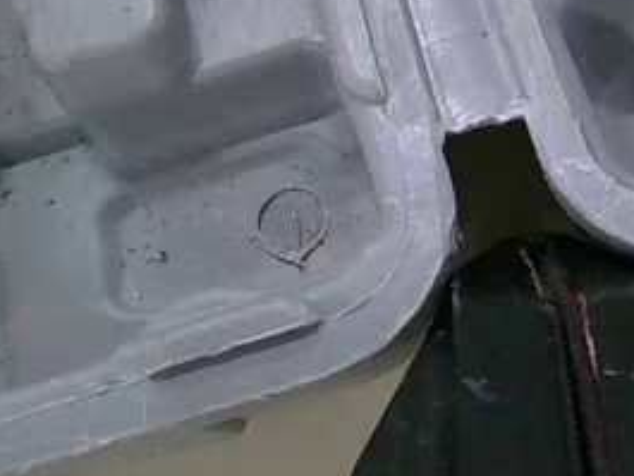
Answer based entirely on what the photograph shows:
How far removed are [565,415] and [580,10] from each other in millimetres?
44

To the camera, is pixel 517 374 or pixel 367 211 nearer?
pixel 517 374

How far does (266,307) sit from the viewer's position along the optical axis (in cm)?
8.2

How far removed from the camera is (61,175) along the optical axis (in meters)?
0.12

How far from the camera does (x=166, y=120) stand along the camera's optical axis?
106 mm

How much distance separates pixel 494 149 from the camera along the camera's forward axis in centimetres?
8.3

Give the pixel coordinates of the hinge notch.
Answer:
(494,173)

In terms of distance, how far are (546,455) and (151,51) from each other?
6.0cm

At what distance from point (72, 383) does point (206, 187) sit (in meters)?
0.03

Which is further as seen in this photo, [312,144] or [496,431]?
[312,144]

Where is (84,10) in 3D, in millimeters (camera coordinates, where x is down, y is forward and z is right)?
(-24, 100, -24)

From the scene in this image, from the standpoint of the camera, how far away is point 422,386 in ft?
0.23

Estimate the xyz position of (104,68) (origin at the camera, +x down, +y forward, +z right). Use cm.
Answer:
(-1.8, 10.0, -2.2)

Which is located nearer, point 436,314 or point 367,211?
point 436,314

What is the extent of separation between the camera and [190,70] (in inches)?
4.01

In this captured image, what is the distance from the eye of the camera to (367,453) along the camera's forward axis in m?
0.07

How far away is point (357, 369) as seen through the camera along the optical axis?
0.08m

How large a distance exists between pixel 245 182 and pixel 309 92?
0.01 metres
